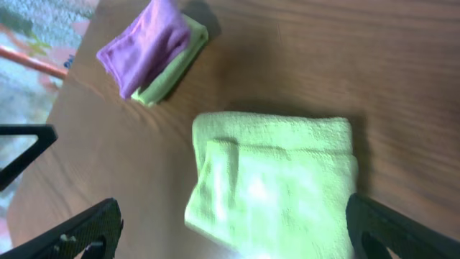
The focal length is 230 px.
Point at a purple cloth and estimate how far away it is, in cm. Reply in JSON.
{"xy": [136, 56], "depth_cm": 36.4}
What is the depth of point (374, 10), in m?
0.223
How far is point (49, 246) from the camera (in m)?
0.061
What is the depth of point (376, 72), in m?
0.208
